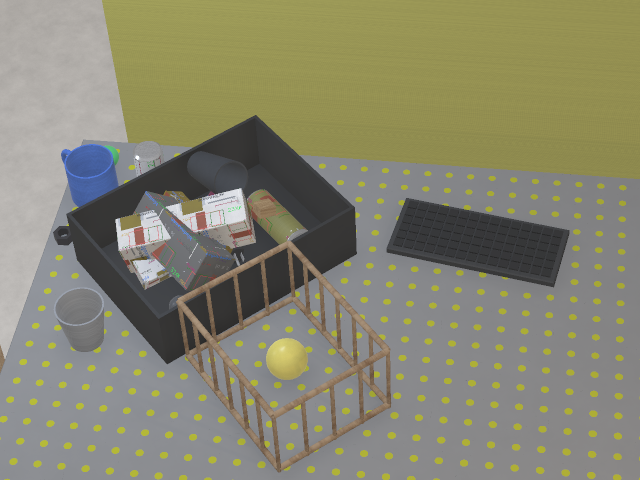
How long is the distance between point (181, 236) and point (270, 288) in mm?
181

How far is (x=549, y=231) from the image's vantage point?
9.013 ft

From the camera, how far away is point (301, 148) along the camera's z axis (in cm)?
330.0

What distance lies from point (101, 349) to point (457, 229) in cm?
66.1

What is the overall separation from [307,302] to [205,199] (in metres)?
0.25

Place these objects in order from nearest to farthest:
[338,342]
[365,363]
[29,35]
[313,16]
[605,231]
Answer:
[365,363] → [338,342] → [605,231] → [313,16] → [29,35]

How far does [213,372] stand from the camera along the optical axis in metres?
2.51

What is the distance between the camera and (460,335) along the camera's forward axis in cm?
261.8

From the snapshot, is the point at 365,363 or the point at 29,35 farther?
the point at 29,35

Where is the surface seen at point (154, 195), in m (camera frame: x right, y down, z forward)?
(-0.286, -0.077, 2.678)

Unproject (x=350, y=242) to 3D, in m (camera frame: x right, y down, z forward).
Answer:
(0.053, 0.004, 2.720)

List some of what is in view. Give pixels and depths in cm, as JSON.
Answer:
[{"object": "box", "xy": [197, 215], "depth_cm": 263.0}, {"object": "ball", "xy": [286, 359], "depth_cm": 252.2}]

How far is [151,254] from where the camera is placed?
104.15 inches

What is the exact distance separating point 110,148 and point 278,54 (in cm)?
42.4

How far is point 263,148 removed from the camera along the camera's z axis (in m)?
2.86

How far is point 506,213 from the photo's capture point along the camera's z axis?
2.81 meters

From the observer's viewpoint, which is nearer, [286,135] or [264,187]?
[264,187]

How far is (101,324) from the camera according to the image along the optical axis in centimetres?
259.8
